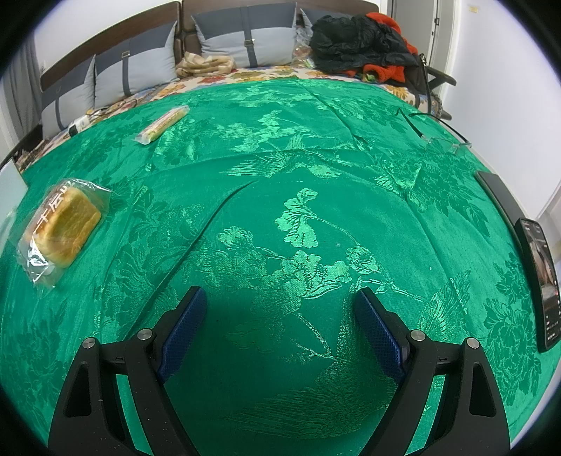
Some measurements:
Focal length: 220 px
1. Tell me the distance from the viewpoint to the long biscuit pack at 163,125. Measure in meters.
Roughly 0.254 m.
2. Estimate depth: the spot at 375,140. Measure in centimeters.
Roughly 23.5 cm.
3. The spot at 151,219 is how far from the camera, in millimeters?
158 mm from the camera.
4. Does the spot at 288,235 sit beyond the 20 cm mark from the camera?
no
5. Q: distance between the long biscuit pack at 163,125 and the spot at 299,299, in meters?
They're about 0.295 m apart.
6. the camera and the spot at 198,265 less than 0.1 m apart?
no
